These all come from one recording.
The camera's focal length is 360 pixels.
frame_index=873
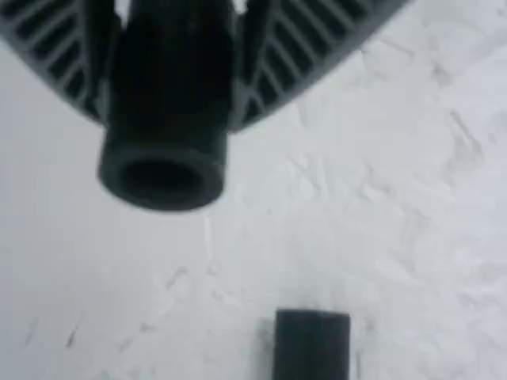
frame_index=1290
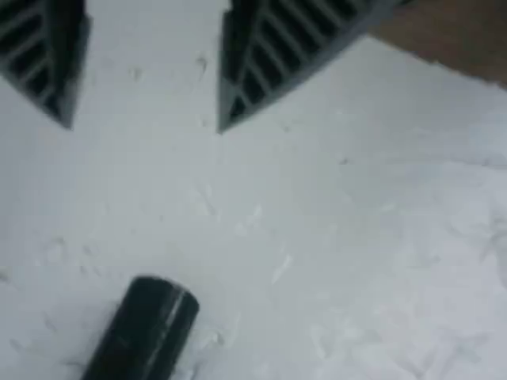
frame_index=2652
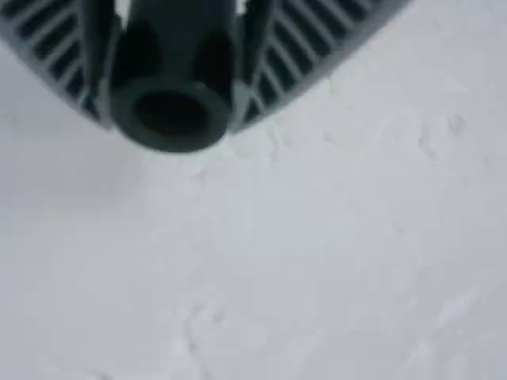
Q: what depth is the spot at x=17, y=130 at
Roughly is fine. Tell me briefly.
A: Roughly 145 mm from the viewpoint.
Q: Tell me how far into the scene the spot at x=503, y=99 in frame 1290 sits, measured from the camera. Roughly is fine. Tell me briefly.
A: Depth: 177 mm.
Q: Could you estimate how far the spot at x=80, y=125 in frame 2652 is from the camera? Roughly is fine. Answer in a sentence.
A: The camera is 145 mm from the spot at x=80, y=125 in frame 2652.
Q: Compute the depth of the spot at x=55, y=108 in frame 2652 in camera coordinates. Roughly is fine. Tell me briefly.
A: About 142 mm from the camera.
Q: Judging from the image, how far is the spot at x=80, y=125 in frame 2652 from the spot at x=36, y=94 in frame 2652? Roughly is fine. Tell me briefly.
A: Straight line: 19 mm.
